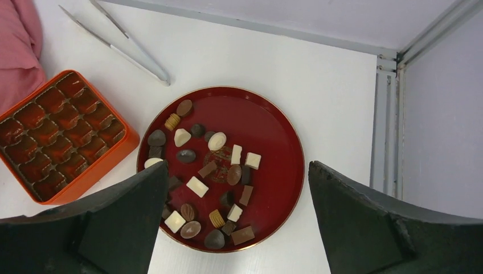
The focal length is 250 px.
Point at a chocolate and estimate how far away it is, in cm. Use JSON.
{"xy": [233, 176], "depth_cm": 44.2}
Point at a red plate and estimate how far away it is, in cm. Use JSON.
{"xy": [233, 111], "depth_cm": 49.4}
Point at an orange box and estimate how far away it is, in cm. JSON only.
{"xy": [68, 137], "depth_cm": 43.4}
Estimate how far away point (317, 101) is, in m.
0.511
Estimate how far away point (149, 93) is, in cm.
50.4
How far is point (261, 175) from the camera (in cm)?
46.1
